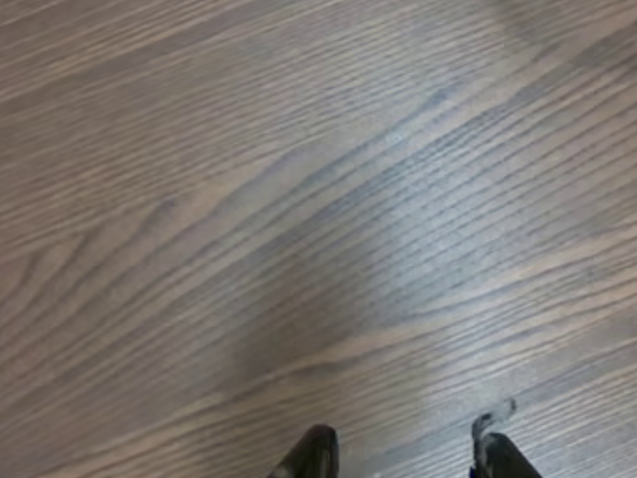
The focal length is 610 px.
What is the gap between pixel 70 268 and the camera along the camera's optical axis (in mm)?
389

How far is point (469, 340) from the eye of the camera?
36.7cm

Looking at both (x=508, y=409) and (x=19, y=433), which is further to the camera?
(x=19, y=433)

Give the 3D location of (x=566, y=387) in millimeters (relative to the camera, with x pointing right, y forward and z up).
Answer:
(155, 360, -93)

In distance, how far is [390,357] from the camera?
371mm

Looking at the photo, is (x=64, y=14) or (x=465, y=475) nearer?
(x=465, y=475)

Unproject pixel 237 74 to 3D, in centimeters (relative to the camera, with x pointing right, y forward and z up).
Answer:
(-4.8, 38.3, 10.0)

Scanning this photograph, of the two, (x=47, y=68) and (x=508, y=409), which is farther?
(x=47, y=68)

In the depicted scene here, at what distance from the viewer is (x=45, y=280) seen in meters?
0.390

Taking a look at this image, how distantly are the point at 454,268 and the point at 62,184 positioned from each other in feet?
0.788

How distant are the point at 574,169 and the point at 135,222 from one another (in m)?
0.270

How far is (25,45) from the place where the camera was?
39.4 cm

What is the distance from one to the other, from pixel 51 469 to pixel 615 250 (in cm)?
36.7

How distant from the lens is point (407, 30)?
374mm

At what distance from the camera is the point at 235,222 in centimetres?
38.1

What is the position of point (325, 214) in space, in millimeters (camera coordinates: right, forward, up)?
(5, 376, 15)

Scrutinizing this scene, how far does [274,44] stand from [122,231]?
14.5cm

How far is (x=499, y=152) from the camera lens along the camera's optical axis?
0.367 metres

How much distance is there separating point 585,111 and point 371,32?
0.467 feet

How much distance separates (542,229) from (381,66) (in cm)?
14.2

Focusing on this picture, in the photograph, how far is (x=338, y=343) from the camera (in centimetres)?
37.4
